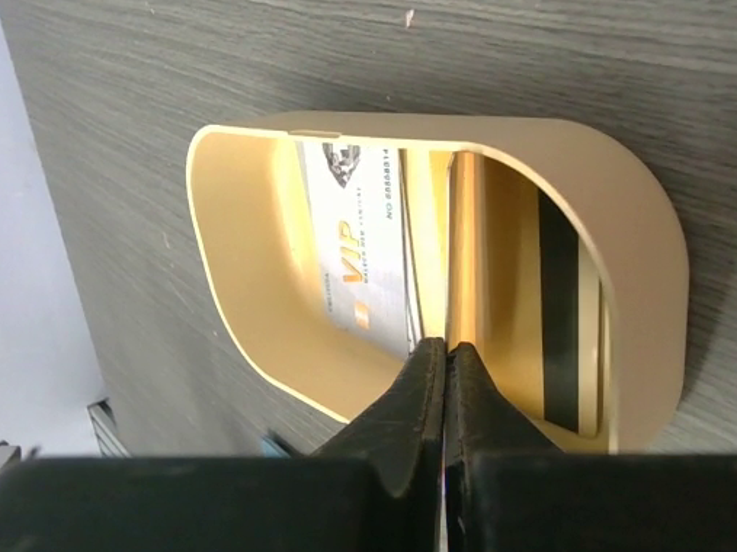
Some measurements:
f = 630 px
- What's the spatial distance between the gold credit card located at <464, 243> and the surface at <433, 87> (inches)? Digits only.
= 2.2
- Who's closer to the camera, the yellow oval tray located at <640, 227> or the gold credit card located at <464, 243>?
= yellow oval tray
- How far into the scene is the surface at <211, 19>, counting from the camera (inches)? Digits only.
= 11.3
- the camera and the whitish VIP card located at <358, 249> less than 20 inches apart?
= Yes.
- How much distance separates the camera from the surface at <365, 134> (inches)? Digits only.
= 6.4
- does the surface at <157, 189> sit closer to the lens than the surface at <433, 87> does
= No.
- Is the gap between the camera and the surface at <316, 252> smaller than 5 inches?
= No.
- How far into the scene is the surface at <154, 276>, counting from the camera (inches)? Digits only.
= 18.2
